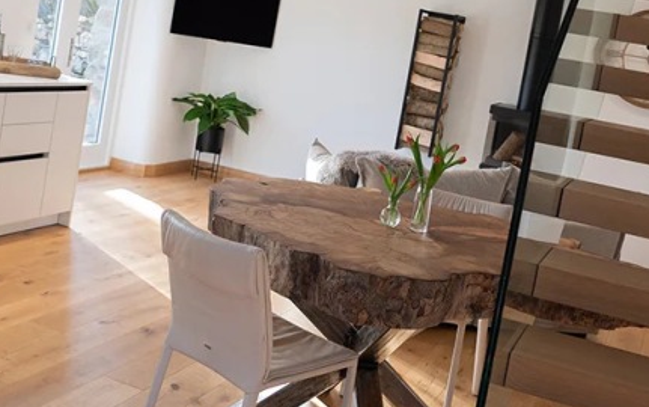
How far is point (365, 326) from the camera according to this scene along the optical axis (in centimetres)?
334

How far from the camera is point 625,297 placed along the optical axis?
9.04 ft

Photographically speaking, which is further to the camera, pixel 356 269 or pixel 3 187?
pixel 3 187

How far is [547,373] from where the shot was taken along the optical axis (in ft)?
8.41

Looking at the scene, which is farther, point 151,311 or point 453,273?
point 151,311

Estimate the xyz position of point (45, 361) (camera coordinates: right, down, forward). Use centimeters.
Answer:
(-112, 63, 401)

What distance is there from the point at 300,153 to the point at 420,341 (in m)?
3.74

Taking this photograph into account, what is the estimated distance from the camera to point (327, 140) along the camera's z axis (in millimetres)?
8570

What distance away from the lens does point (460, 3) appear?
7985mm

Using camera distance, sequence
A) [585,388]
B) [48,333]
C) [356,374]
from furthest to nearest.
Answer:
[48,333], [356,374], [585,388]

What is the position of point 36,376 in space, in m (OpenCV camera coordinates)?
(-1.11, 0.66, 3.85)

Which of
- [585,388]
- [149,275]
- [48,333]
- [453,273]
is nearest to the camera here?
[585,388]

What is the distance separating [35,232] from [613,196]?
3856 mm

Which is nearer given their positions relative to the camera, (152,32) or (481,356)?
(481,356)

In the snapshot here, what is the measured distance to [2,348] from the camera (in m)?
4.05

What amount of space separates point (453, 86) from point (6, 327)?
4784 millimetres

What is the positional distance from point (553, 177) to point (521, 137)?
4.78 m

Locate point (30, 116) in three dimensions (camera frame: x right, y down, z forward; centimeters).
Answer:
(-167, -49, 554)

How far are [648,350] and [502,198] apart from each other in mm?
1190

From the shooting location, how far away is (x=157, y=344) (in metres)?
4.36

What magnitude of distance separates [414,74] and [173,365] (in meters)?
4.48

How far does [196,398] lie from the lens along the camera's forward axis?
393 cm

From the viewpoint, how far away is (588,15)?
2.67m
